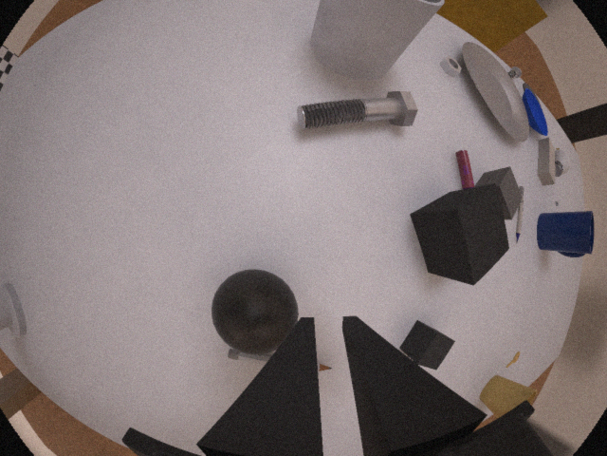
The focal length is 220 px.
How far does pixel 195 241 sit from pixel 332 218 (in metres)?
0.11

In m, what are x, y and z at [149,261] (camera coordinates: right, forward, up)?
(-0.127, 0.149, -0.028)

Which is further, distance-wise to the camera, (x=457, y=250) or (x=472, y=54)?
(x=472, y=54)

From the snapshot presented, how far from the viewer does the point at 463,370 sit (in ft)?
0.64

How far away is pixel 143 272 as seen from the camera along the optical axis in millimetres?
148

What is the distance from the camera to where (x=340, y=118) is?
0.15 metres

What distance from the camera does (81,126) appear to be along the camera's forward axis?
13.2 cm

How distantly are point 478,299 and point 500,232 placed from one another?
118mm

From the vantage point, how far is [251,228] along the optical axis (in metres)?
0.16

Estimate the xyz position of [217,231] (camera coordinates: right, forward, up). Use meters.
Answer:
(-0.065, 0.157, -0.003)

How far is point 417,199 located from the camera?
0.18m

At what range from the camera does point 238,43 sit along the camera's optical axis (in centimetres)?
15.6

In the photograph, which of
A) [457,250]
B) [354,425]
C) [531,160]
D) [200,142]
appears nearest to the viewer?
[457,250]

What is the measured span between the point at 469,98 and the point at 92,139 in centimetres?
44.4

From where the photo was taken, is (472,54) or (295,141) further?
(472,54)

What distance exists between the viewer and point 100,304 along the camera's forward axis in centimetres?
13.9

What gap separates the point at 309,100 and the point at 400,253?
0.15 meters
